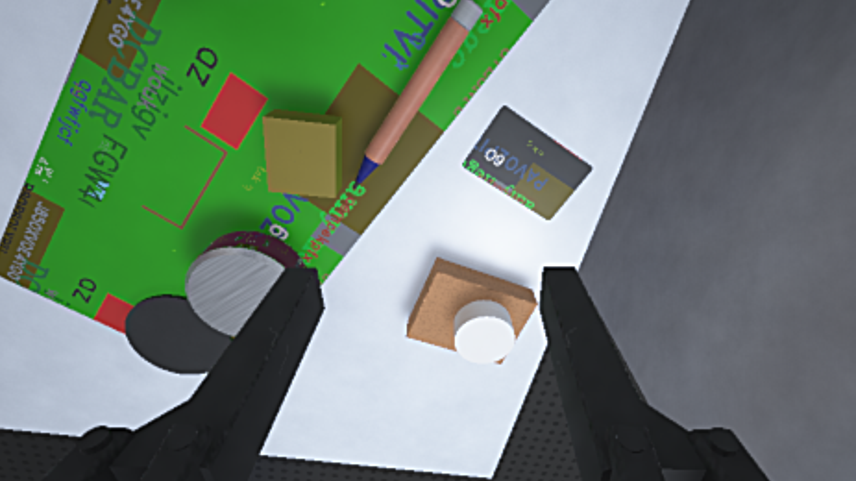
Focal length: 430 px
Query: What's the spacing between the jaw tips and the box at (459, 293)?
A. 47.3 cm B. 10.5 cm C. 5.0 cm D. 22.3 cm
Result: D
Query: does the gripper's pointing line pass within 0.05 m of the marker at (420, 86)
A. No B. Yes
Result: B
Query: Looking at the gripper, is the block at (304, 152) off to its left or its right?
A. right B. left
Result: B
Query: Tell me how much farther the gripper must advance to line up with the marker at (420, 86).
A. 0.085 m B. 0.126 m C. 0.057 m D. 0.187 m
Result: D
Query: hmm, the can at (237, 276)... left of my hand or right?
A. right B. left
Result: B
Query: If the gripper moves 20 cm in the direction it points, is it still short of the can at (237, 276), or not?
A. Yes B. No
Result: B
